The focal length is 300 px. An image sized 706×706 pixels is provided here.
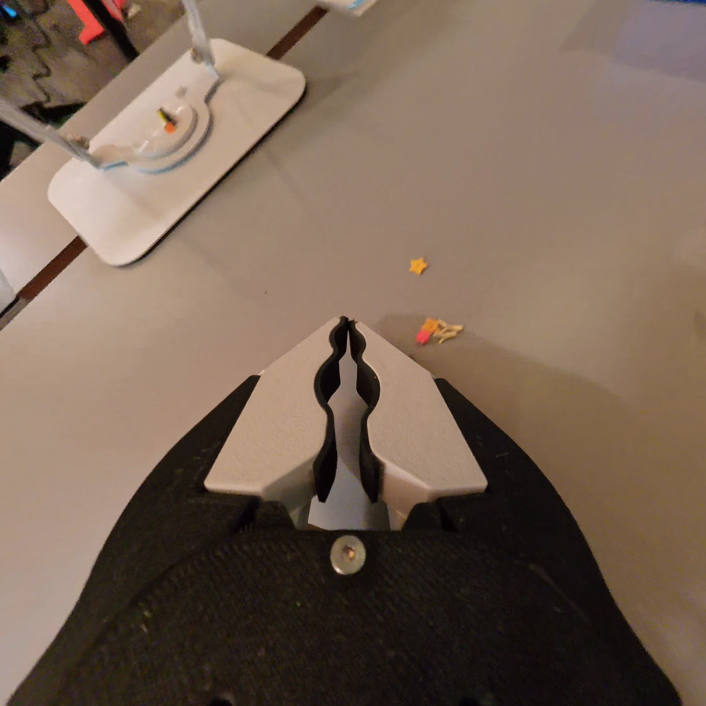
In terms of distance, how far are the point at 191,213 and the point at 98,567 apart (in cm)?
25.1

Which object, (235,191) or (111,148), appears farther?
(111,148)

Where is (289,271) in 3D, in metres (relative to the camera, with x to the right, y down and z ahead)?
(-0.043, -0.054, 0.199)

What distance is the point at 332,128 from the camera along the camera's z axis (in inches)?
9.08

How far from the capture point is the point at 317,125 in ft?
0.77

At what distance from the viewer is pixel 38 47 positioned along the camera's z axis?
6.444ft

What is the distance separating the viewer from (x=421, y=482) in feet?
0.21

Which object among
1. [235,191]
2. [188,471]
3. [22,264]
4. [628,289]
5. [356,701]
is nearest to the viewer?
[356,701]

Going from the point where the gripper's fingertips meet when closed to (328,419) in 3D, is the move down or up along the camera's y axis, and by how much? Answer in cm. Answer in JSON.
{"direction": "down", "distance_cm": 3.3}

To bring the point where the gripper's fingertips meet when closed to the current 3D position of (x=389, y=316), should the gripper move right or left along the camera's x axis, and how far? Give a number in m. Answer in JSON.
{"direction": "right", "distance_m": 0.022}

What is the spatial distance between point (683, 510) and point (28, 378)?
0.39m

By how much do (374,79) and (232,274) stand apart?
7.71 inches

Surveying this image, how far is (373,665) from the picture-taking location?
1.54 inches

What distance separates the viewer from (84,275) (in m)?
0.24

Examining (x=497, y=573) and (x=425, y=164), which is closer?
(x=497, y=573)

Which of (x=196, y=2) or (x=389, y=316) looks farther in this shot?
(x=196, y=2)

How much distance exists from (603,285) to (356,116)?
20.9 cm

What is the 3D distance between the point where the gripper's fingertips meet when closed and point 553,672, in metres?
0.13

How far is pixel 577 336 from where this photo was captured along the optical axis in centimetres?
15.0

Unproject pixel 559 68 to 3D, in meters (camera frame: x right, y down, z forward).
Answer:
(0.140, -0.193, 0.201)

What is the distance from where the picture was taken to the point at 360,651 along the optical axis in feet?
0.13

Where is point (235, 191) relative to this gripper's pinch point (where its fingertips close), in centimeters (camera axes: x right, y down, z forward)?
(-9.2, -11.2, 8.0)

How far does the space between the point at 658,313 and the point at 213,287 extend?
0.26 metres

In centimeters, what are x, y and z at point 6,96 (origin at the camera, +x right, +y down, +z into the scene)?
(-219.5, -162.5, 187.6)

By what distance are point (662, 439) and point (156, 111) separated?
42.5 cm

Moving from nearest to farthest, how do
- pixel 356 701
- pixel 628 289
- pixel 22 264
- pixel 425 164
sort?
pixel 356 701 → pixel 628 289 → pixel 425 164 → pixel 22 264

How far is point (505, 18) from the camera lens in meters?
0.23
